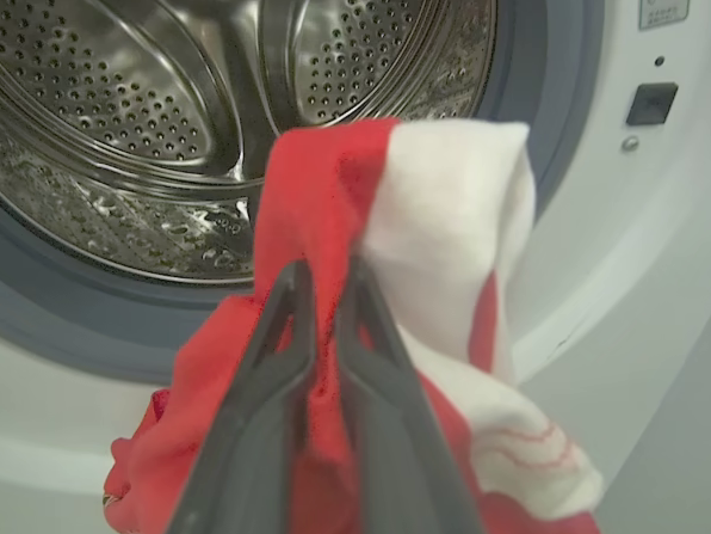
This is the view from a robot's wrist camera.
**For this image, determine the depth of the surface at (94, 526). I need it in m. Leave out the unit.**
0.384

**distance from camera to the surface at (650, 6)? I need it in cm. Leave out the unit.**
26.7

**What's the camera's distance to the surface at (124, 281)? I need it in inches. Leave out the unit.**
15.1

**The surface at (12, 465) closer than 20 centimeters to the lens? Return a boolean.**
false

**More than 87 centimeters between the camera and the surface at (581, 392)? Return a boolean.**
false

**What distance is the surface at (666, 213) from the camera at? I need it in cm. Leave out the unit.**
33.7

